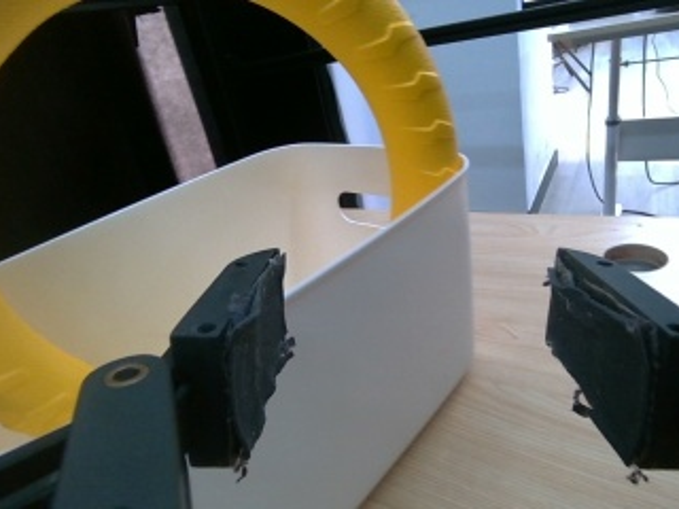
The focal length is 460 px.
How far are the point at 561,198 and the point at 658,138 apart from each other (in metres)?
0.48

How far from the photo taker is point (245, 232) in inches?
14.06

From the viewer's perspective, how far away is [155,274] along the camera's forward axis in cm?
31.7

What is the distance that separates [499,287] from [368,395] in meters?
0.22

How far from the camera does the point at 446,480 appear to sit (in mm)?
248

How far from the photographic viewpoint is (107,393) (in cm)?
6.4

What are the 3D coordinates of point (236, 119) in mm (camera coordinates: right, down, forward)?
(-315, -417, 1456)

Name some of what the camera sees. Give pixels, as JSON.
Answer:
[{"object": "yellow ring", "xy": [410, 85]}]

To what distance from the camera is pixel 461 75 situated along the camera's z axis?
1548 mm

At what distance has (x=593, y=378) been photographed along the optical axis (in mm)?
83

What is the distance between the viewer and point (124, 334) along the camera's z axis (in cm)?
30.6

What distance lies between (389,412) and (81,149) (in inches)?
48.55

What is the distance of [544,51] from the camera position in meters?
1.73

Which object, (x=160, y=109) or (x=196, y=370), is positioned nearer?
(x=196, y=370)

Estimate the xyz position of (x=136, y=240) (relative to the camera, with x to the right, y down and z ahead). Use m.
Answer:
(-0.129, -0.009, 0.306)

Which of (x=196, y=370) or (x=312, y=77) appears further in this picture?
(x=312, y=77)

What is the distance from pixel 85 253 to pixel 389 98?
0.654ft

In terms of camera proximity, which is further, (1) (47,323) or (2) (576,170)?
(2) (576,170)
